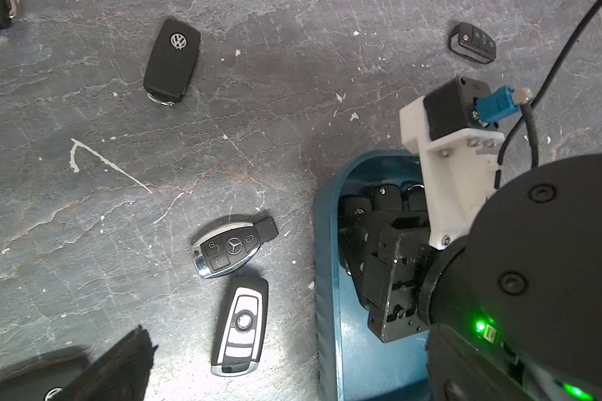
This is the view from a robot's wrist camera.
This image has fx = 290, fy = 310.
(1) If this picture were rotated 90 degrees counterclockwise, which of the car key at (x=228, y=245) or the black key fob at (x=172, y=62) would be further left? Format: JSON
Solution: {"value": "the black key fob"}
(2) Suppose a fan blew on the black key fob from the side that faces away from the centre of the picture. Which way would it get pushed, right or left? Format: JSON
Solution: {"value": "right"}
